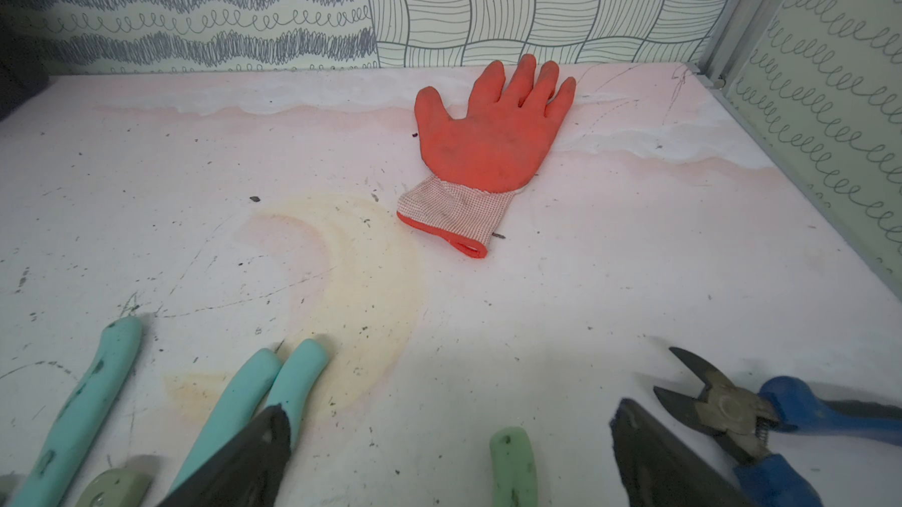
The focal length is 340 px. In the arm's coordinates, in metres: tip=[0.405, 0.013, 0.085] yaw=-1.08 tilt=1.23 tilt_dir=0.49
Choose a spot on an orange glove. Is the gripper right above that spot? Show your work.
Orange glove: pixel (484, 153)
Where the gripper would land: (447, 475)
Gap right in the image ≈ 0.026 m
Gap up in the image ≈ 0.179 m
Image right, in the arm's axes = (cos(yaw), sin(yaw)) = (cos(-1.08), sin(-1.08)) = (0.471, -0.882)
Image up, in the arm's axes = (-sin(yaw), cos(yaw)) = (0.882, 0.471)
Move = gap right × image right + gap up × image up = 0.026 × (0.471, -0.882) + 0.179 × (0.882, 0.471) = (0.170, 0.061) m
Goal = tip + move = (0.405, 0.013) + (0.170, 0.061) = (0.575, 0.074) m
Distance to move = √(0.170² + 0.061²) = 0.181 m
Lined up (within 0.02 m)? 0.181 ≥ 0.02, so no
